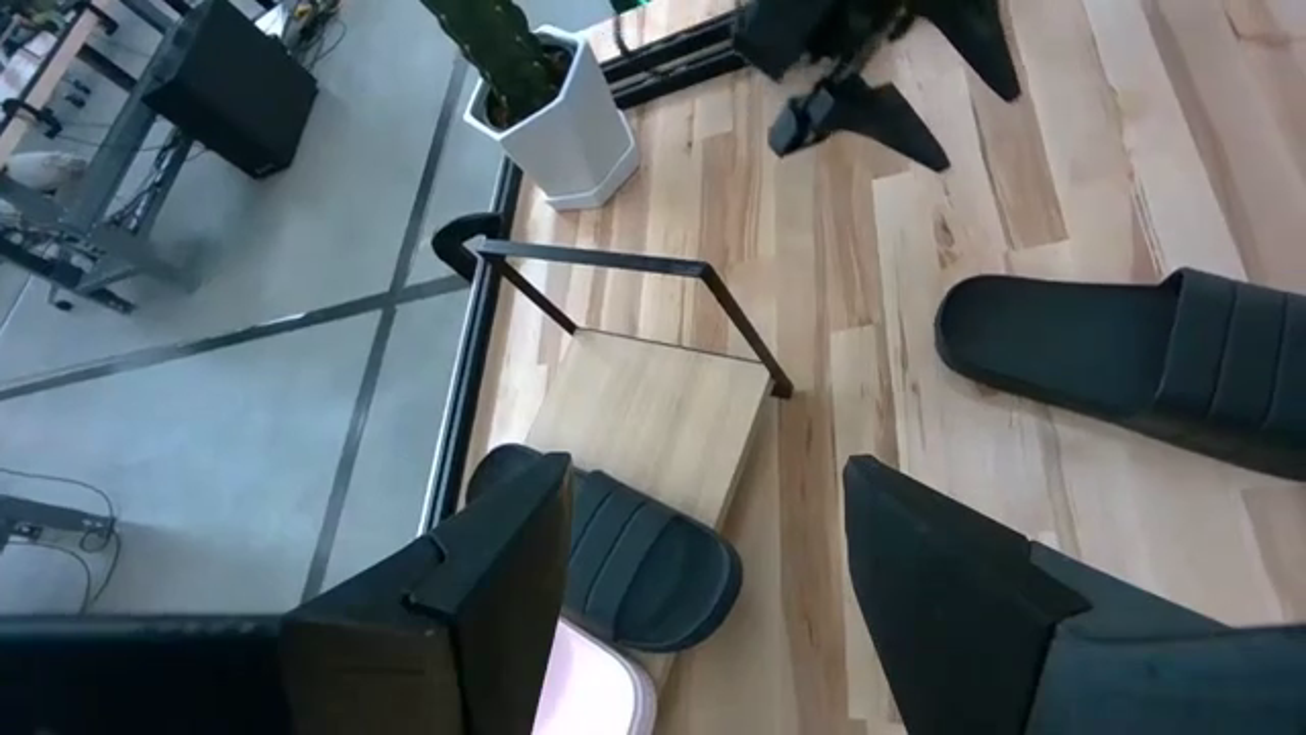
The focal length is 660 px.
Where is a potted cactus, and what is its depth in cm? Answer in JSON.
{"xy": [541, 105], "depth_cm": 64.8}
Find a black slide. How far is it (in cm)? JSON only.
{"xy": [656, 570], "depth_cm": 42.3}
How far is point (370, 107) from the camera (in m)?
3.140
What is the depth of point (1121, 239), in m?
0.469
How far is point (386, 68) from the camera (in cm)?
324.8
